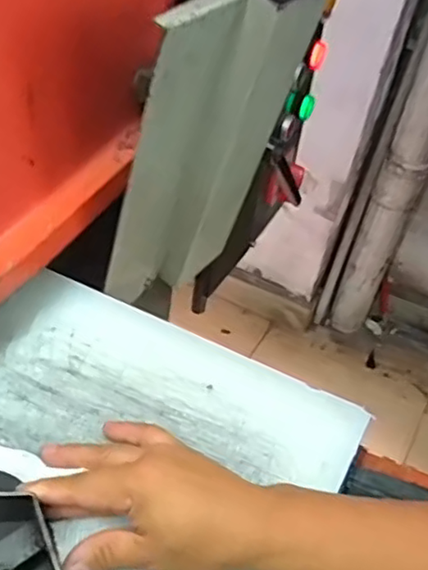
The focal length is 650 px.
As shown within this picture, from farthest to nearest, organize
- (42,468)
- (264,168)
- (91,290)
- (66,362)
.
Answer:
(264,168) → (91,290) → (66,362) → (42,468)

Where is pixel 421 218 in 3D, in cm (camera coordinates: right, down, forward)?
(55.9, -17.2, 184.4)

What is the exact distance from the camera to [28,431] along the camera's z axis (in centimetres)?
43.1

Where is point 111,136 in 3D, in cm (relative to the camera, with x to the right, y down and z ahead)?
(-8.9, -12.5, 56.8)

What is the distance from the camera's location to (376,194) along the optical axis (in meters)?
1.702

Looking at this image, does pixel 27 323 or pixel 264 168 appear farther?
pixel 264 168

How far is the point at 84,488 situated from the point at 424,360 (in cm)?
174.6

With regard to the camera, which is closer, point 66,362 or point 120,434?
point 120,434

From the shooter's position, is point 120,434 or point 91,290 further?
point 91,290

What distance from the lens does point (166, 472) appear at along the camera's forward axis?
0.349 metres

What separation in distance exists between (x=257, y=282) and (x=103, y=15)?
1.510 metres

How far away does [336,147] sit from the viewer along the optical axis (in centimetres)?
169.2

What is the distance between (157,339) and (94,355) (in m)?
0.051

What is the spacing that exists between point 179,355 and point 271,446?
103 mm

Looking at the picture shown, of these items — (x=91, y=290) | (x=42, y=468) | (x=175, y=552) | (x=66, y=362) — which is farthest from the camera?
(x=91, y=290)

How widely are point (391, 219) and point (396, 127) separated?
22.4 cm

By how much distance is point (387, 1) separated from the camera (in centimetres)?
149.3

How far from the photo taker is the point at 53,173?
493mm

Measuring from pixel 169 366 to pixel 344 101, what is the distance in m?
1.296

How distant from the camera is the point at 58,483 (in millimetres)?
362

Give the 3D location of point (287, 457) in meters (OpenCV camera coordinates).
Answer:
(0.050, 0.120, 0.441)

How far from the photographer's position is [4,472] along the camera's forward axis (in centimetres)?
40.4

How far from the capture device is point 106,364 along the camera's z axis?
1.587ft
